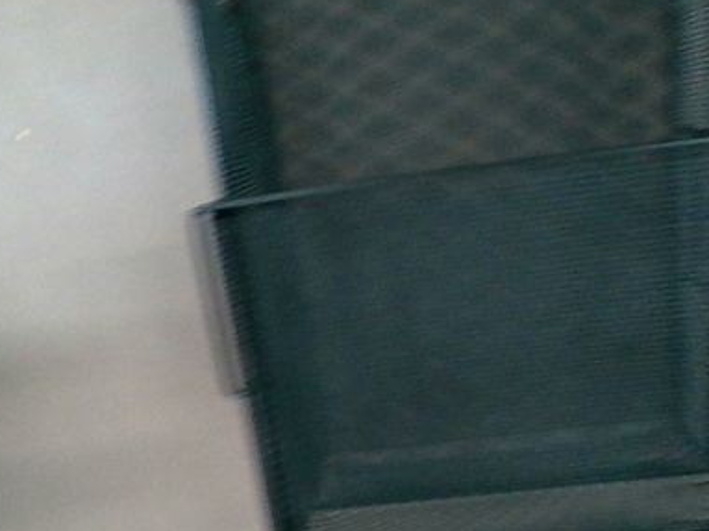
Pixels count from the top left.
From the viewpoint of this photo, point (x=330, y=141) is 438 mm away.
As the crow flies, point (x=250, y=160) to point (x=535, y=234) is 179 mm.
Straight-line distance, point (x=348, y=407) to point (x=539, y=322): 135 mm.
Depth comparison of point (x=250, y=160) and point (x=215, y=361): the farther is point (x=215, y=361).
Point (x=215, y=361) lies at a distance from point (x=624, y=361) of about 265 mm.
